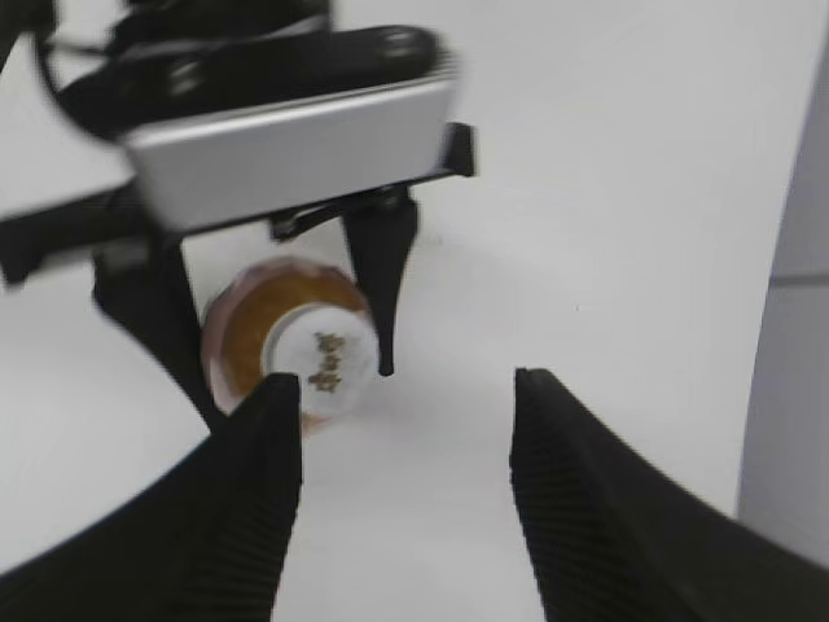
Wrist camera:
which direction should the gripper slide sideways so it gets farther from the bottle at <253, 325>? right
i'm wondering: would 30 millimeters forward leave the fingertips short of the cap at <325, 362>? yes
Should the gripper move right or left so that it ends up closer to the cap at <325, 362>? left
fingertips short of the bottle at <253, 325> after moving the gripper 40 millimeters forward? yes
